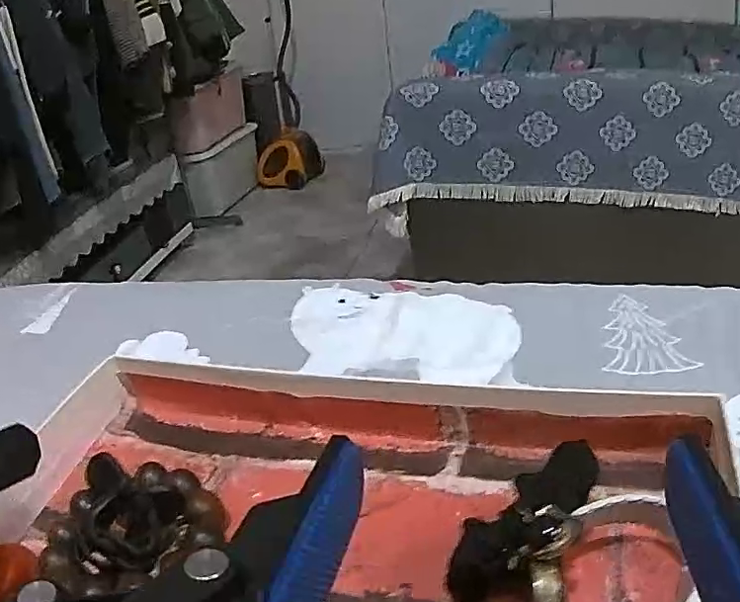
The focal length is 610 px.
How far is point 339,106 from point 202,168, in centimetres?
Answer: 103.3 centimetres
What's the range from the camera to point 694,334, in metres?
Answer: 0.314 metres
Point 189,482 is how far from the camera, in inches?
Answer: 10.2 inches
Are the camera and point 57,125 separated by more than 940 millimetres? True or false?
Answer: true
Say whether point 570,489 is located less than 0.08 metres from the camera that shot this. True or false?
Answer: false
